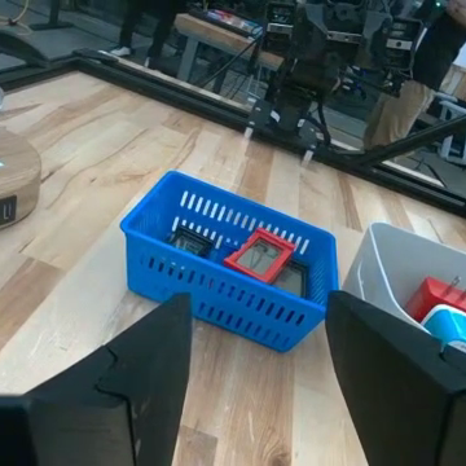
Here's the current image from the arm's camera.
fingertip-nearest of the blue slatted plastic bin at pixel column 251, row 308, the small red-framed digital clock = blue slatted plastic bin
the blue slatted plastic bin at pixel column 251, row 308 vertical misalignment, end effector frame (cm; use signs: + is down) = 9
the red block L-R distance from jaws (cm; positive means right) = 16
